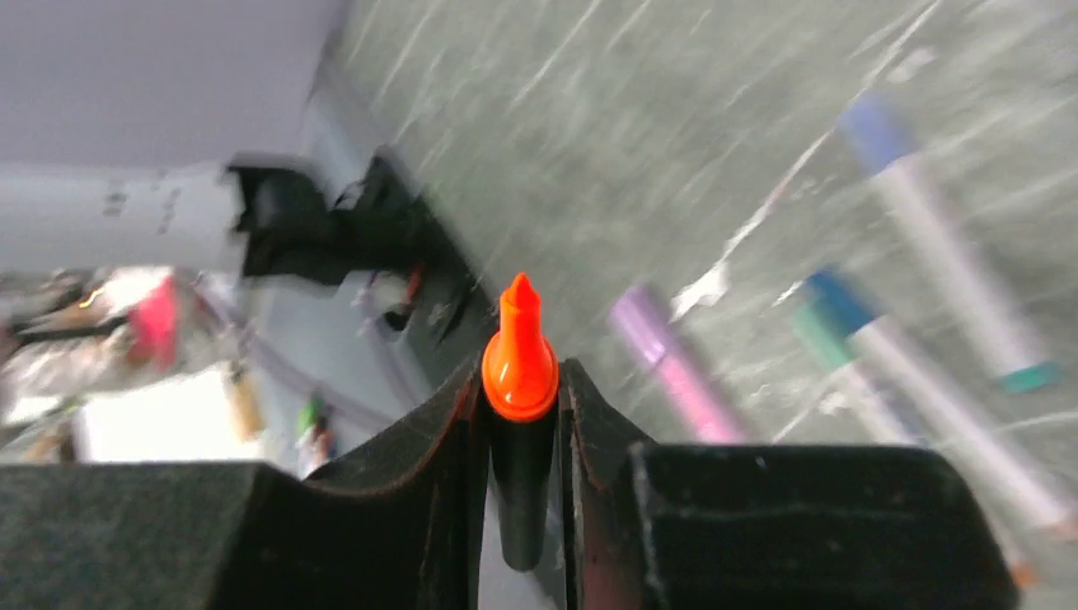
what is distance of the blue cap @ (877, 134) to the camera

0.221 metres.

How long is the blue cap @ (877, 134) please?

0.029 metres.

